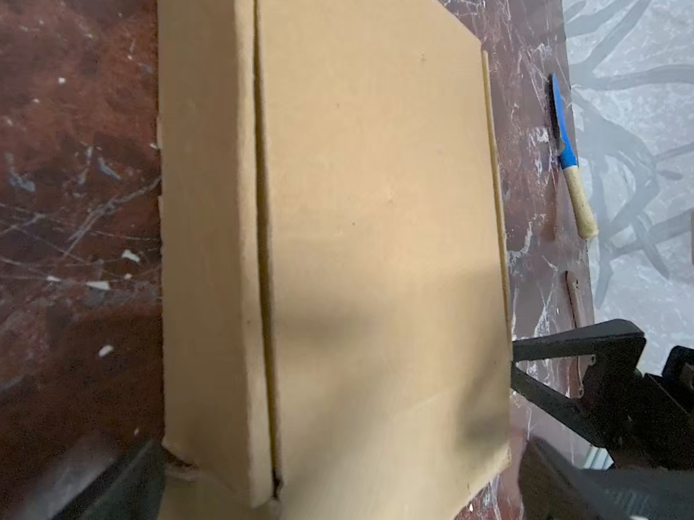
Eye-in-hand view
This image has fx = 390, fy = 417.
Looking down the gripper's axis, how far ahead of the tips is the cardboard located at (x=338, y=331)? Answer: 2 cm
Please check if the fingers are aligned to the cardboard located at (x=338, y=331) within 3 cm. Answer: yes
